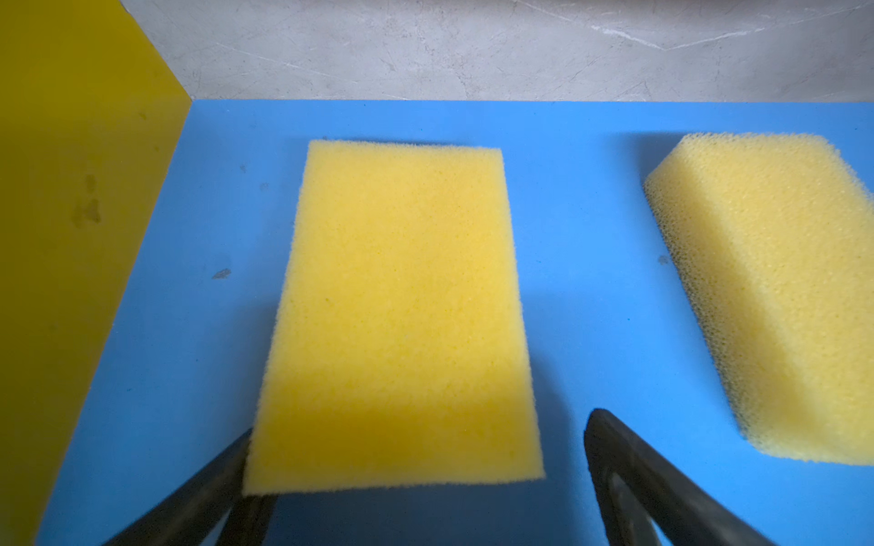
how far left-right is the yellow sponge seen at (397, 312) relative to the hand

left 1.0 centimetres

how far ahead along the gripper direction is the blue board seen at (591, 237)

6.2 centimetres

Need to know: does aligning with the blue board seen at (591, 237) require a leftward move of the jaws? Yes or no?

no

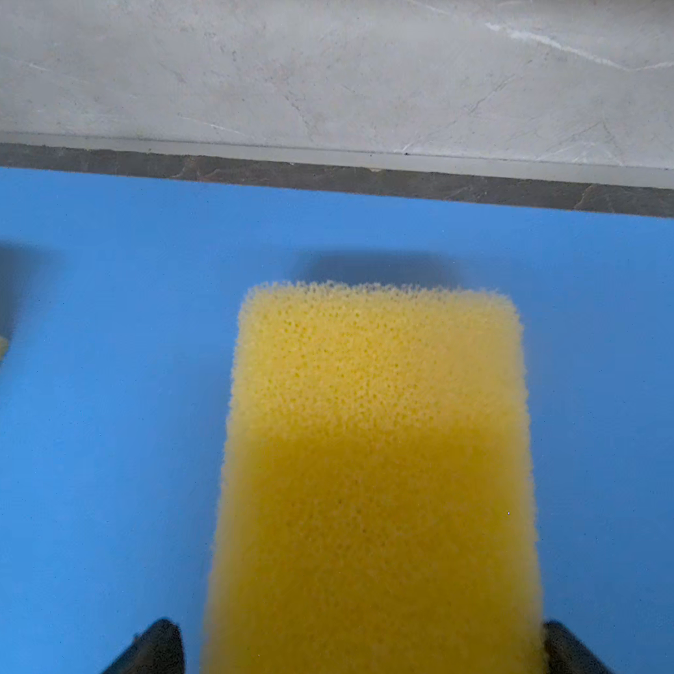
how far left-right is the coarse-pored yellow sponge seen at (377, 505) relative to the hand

right 0.5 centimetres

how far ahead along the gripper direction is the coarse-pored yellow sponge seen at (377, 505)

1.1 centimetres

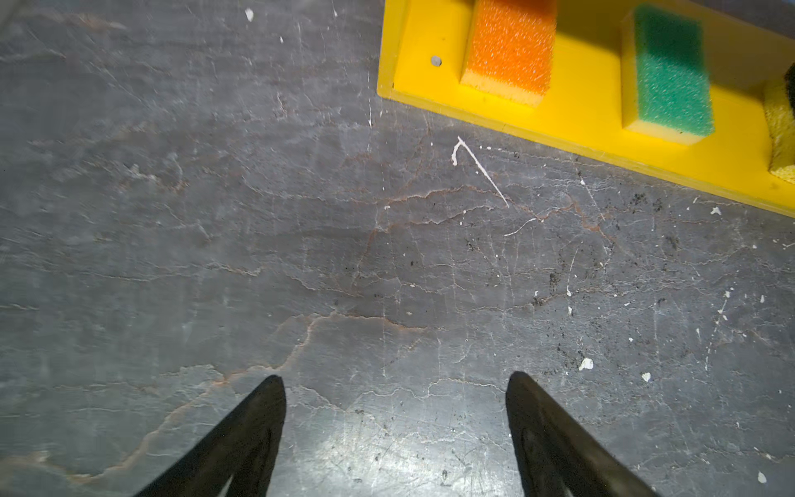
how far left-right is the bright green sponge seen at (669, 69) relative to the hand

right 24.3 centimetres

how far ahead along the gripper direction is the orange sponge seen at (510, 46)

20.3 centimetres

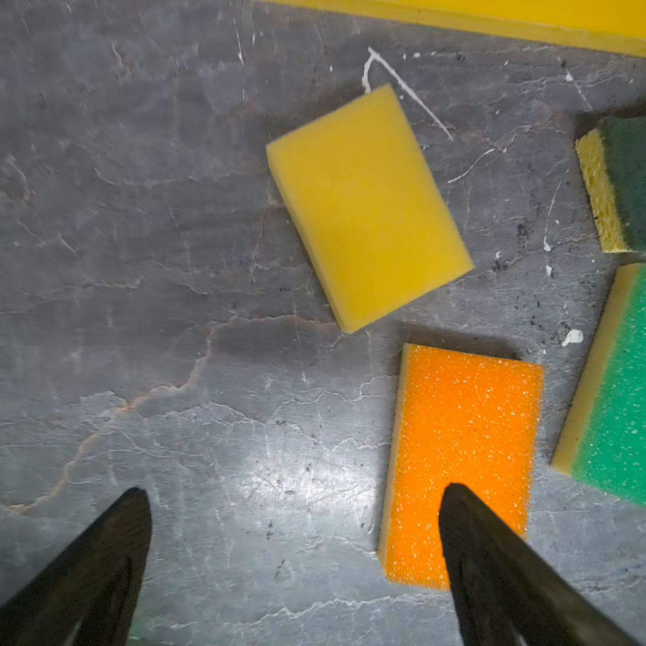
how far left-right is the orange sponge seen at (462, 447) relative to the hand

right 8.7 centimetres

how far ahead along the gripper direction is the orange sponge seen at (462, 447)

7.3 centimetres

